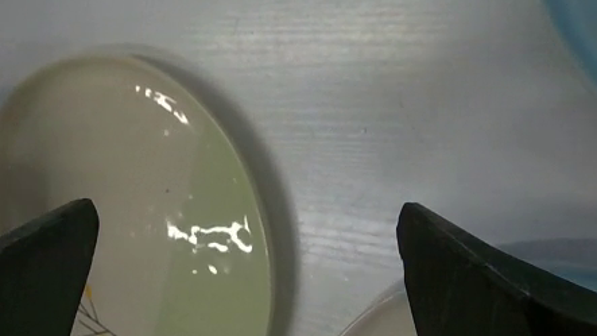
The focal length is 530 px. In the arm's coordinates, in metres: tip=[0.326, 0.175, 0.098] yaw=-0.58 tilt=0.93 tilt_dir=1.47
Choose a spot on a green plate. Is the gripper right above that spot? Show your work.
Green plate: pixel (145, 259)
Spot straight below the gripper: (353, 180)
Error right in the picture ≈ -0.114 m
Error up in the picture ≈ -0.052 m
Picture right, in the arm's axes = (cos(yaw), sin(yaw)) = (cos(-0.58), sin(-0.58)) = (0.836, -0.548)
Picture up, in the arm's axes = (-sin(yaw), cos(yaw)) = (0.548, 0.836)
Move = error right × picture right + error up × picture up = -0.114 × (0.836, -0.548) + (-0.052) × (0.548, 0.836) = (-0.124, 0.019) m
Target = tip + move = (0.326, 0.175) + (-0.124, 0.019) = (0.202, 0.194) m
Length of the move = √((-0.124)² + 0.019²) = 0.125 m
Lined up (within 0.02 m)? 0.125 ≥ 0.02, so no
